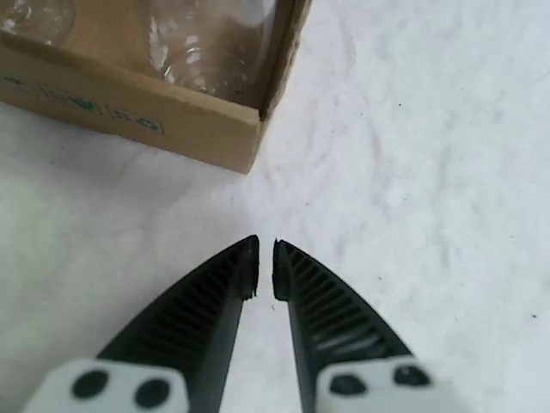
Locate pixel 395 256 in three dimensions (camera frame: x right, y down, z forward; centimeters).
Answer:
(4.8, 2.1, 16.7)

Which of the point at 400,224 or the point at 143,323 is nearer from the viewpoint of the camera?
the point at 143,323

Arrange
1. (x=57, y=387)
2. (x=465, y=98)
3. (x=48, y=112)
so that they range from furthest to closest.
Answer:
(x=465, y=98) → (x=48, y=112) → (x=57, y=387)

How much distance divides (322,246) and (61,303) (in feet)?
0.334

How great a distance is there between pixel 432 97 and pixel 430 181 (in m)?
0.043

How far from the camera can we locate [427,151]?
18.1 centimetres

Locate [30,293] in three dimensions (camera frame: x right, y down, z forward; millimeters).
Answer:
(-93, 32, 142)

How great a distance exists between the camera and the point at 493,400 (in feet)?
0.519

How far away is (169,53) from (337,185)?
3.75 inches

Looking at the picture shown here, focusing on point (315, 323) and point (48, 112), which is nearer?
point (315, 323)

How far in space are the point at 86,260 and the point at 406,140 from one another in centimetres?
14.5

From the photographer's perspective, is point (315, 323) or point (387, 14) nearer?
point (315, 323)

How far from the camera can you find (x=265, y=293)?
0.510 ft

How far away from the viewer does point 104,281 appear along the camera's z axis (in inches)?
5.78

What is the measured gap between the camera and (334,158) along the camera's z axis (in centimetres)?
17.3

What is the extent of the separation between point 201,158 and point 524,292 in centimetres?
15.2

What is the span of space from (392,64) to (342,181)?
2.63 inches

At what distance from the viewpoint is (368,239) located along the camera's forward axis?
0.546 feet

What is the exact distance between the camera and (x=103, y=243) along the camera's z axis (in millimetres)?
150

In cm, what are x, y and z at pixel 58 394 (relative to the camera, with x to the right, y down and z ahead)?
(-4.1, 3.4, 7.0)

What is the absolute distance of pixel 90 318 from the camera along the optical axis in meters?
0.143

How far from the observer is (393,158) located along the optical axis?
17.7cm

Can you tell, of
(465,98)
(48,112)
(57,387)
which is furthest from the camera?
(465,98)
